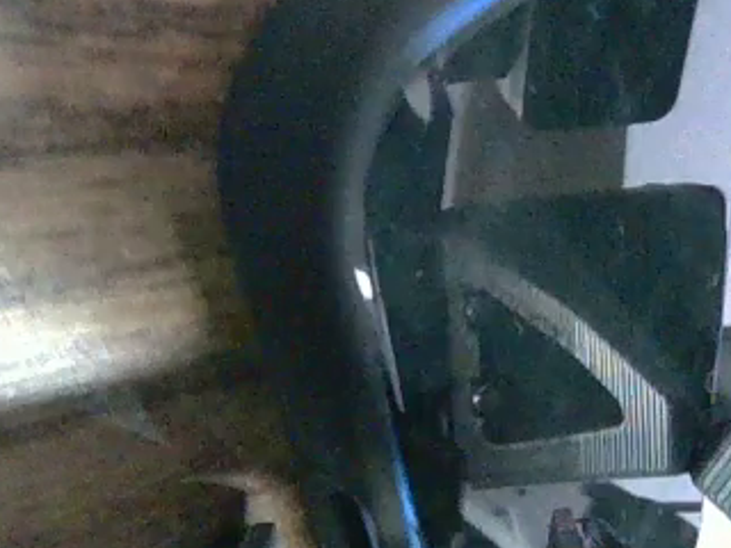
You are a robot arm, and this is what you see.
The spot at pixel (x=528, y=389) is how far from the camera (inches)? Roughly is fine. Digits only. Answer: 4
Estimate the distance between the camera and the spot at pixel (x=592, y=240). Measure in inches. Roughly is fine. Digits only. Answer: 4
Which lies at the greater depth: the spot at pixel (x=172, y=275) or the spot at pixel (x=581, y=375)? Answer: spot at pixel (x=581, y=375)
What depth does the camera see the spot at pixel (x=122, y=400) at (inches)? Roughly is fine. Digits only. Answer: 3
